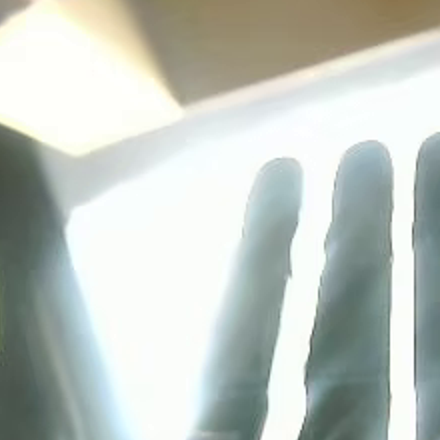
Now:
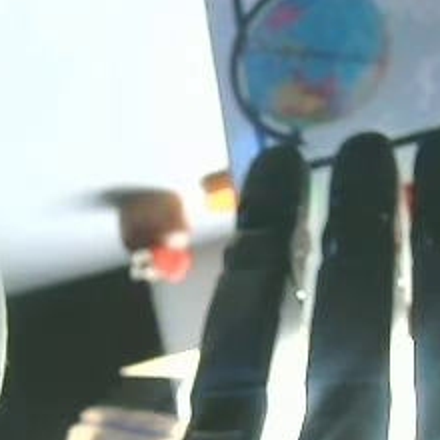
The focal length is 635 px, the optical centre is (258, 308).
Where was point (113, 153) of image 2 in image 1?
out of view
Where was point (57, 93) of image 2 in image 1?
out of view
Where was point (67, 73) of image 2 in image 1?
out of view
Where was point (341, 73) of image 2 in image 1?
out of view
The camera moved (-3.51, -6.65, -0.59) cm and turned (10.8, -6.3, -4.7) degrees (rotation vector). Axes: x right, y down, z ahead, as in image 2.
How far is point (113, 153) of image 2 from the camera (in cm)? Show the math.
Match in image 1: out of view, so can't triangulate
Depth ≈ 41.7 cm
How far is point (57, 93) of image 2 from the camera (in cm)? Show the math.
Match in image 1: out of view, so can't triangulate
Depth ≈ 33.5 cm
